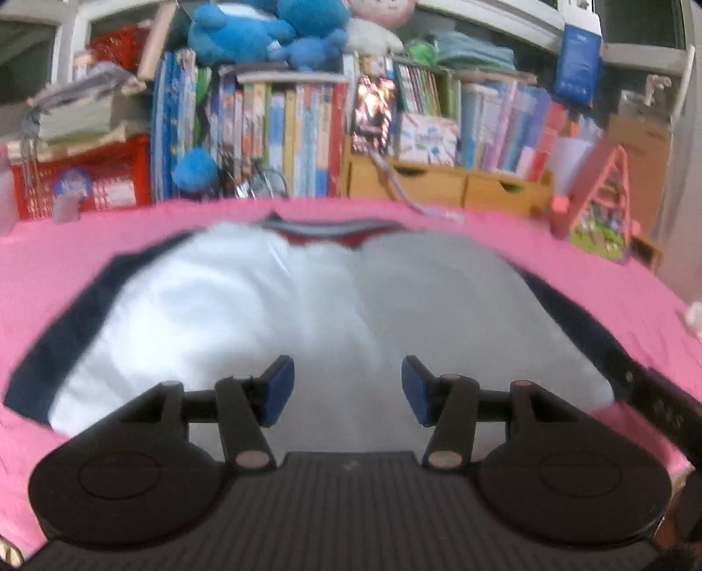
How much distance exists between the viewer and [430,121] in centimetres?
54.8

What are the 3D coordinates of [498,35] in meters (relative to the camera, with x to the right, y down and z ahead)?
(0.379, -0.638, 0.597)

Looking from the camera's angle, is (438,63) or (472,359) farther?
(438,63)

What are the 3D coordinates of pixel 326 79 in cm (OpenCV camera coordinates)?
(-4.3, -36.2, 49.8)

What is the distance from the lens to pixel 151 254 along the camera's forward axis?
0.903 feet

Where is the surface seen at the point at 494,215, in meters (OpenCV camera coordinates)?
(0.290, -0.138, 0.607)

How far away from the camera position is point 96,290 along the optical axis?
0.695 feet

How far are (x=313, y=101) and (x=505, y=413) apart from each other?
23.21 inches

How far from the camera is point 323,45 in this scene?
0.478 m

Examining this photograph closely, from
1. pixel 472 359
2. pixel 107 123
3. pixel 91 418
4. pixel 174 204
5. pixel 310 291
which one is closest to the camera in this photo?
pixel 91 418

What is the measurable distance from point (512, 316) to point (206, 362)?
0.231 metres

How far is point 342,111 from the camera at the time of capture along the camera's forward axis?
1.729ft

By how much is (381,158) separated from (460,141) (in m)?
0.187

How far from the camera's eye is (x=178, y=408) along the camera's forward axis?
0.243 ft

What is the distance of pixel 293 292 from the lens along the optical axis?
25.2 centimetres

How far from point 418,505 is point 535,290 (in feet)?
0.939

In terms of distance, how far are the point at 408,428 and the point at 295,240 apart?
0.227 meters

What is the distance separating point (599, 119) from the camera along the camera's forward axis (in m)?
0.536

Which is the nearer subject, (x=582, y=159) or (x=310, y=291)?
(x=310, y=291)

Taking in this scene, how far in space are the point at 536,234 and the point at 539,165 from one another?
0.698ft

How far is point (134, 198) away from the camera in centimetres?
48.2

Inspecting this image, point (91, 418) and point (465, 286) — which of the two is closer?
point (91, 418)

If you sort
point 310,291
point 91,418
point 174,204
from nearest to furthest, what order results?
1. point 91,418
2. point 310,291
3. point 174,204
